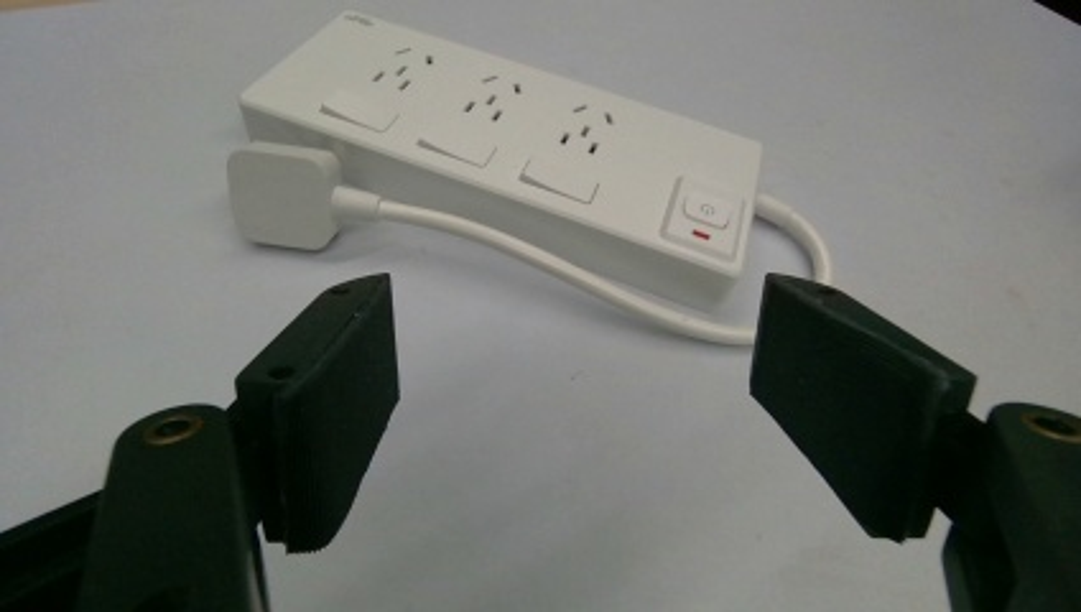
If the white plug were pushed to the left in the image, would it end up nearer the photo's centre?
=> No.
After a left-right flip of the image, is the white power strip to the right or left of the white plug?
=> Left.
